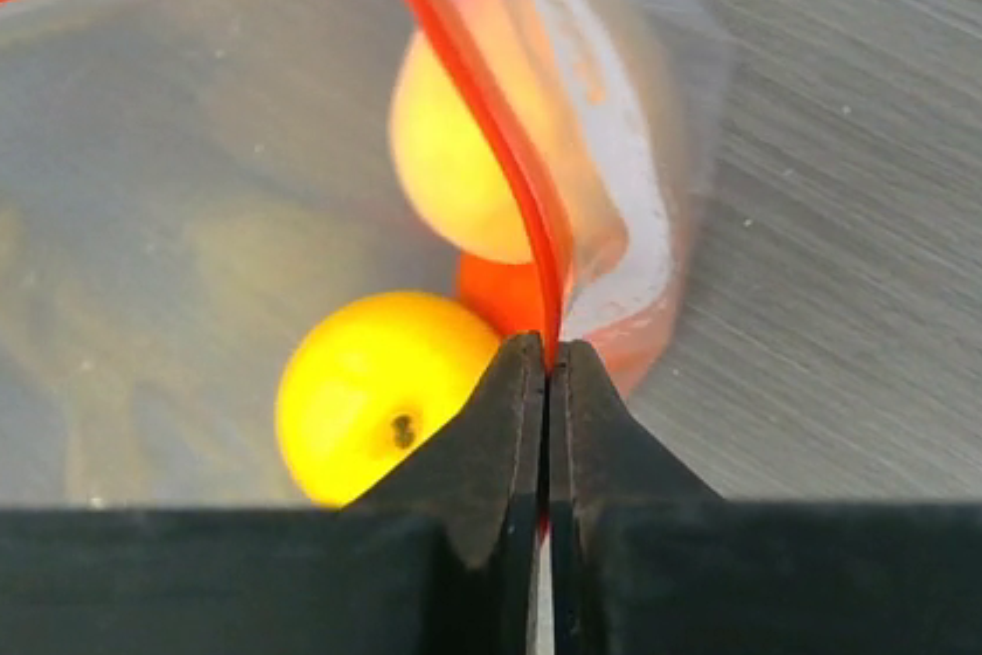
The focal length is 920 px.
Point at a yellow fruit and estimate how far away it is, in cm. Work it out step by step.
Position in the image: (393, 363)
Edges: (284, 458), (459, 307)
Size in pixels = √((459 − 284)² + (458 − 307)²) = 231 px
Actual size ≈ 7.6 cm
Distance from the camera = focal length × actual size ÷ size in pixels = 920 × 7.6 ÷ 231 = 30.3 cm
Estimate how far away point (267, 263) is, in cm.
44.5
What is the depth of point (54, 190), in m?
0.476
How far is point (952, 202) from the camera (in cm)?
37.6
